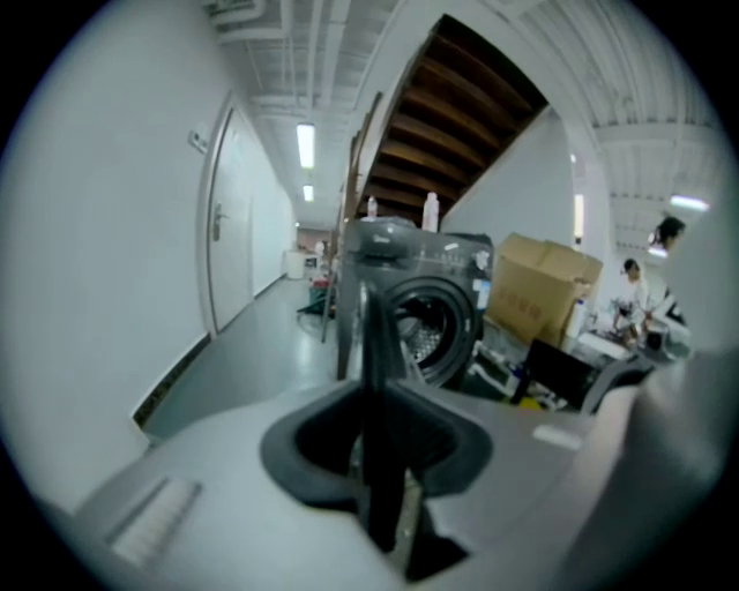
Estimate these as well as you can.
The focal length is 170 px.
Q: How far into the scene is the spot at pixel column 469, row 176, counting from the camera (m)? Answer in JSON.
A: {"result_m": 1.65}
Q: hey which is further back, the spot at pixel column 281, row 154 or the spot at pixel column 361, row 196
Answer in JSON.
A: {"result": "spot at pixel column 281, row 154"}
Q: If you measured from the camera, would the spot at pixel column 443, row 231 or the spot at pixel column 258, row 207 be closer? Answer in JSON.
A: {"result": "spot at pixel column 258, row 207"}
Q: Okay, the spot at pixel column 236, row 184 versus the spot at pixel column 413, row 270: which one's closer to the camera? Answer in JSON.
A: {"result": "spot at pixel column 413, row 270"}
